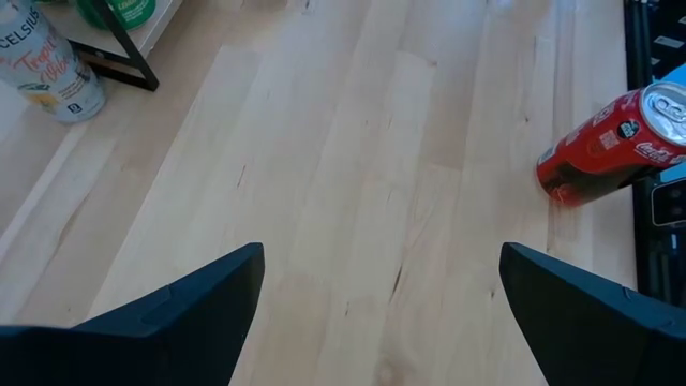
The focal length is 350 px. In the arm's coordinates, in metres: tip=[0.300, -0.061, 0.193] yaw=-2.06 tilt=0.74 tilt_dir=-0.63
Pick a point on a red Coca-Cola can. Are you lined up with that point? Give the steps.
Red Coca-Cola can: at (627, 144)
Spot straight below the gripper: (328, 307)
Offset right in the picture: about 0.214 m
Offset up in the picture: about 0.109 m
Picture right, in the arm's axes = (cos(yaw), sin(yaw)) = (cos(-2.06), sin(-2.06)) = (-0.470, -0.883)
Picture up, in the arm's axes = (-sin(yaw), cos(yaw)) = (0.883, -0.470)
Move = offset right * picture right + offset up * picture up = 0.214 * (-0.470, -0.883) + 0.109 * (0.883, -0.470) = (-0.004, -0.240) m
Target = tip + move = (0.300, -0.061) + (-0.004, -0.240) = (0.296, -0.301) m
Distance to move = sqrt((-0.004)^2 + (-0.240)^2) = 0.240 m
Lined up (within 0.02 m)? 0.240 >= 0.02, so no
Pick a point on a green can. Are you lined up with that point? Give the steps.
Green can: at (130, 17)
Spot straight below the gripper: (328, 307)
Offset right in the picture: about -0.181 m
Offset up in the picture: about 0.229 m
Picture right, in the arm's axes = (cos(yaw), sin(yaw)) = (cos(-2.06), sin(-2.06)) = (-0.470, -0.883)
Picture up, in the arm's axes = (-sin(yaw), cos(yaw)) = (0.883, -0.470)
Move = offset right * picture right + offset up * picture up = -0.181 * (-0.470, -0.883) + 0.229 * (0.883, -0.470) = (0.287, 0.052) m
Target = tip + move = (0.300, -0.061) + (0.287, 0.052) = (0.587, -0.009) m
Distance to move = sqrt(0.287^2 + 0.052^2) = 0.292 m
Lined up (within 0.02 m)? 0.292 >= 0.02, so no
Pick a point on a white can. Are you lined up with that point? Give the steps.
White can: at (44, 69)
Spot straight below the gripper: (328, 307)
Offset right in the picture: about -0.230 m
Offset up in the picture: about 0.169 m
Picture right, in the arm's axes = (cos(yaw), sin(yaw)) = (cos(-2.06), sin(-2.06)) = (-0.470, -0.883)
Picture up, in the arm's axes = (-sin(yaw), cos(yaw)) = (0.883, -0.470)
Move = offset right * picture right + offset up * picture up = -0.230 * (-0.470, -0.883) + 0.169 * (0.883, -0.470) = (0.257, 0.124) m
Target = tip + move = (0.300, -0.061) + (0.257, 0.124) = (0.557, 0.063) m
Distance to move = sqrt(0.257^2 + 0.124^2) = 0.285 m
Lined up (within 0.02 m)? 0.285 >= 0.02, so no
